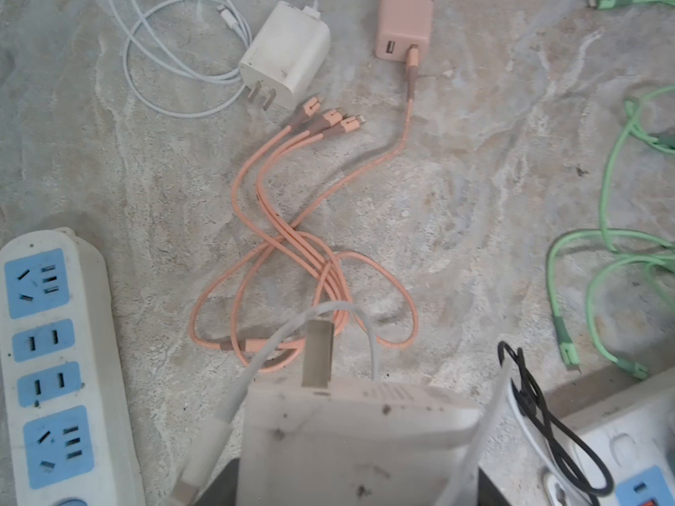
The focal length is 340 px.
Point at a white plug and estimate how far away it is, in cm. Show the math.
Location: (284, 57)
Edges: (254, 39), (314, 73)
Size in the image = sqrt((314 - 254)**2 + (73 - 39)**2) = 69 px
True size ~ 4.8 cm
Distance = focal length * true size / size in the image = 340 * 4.8 / 69 = 23.7 cm
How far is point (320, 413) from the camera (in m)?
0.072
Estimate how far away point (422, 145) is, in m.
0.273
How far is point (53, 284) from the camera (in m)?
0.208
